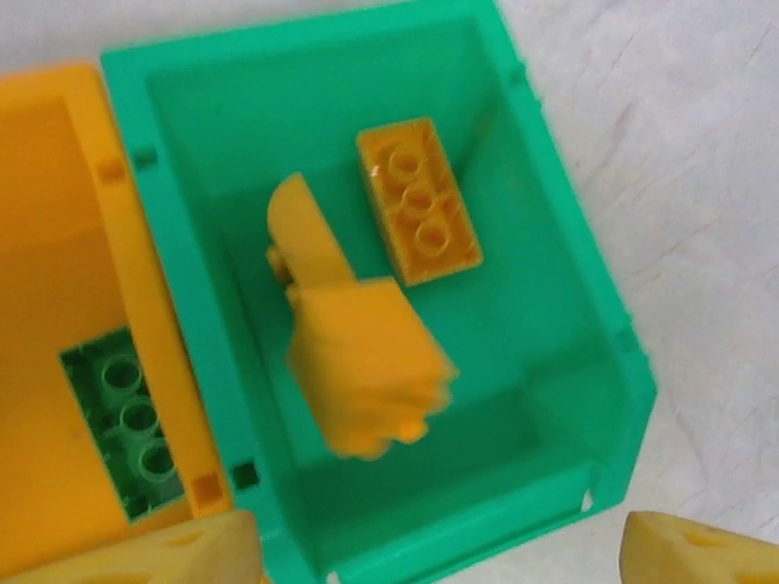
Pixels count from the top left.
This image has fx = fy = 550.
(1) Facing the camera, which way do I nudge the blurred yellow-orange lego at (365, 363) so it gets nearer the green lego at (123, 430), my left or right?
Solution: right
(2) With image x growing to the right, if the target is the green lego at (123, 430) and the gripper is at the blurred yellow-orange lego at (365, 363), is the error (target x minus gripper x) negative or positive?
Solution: negative
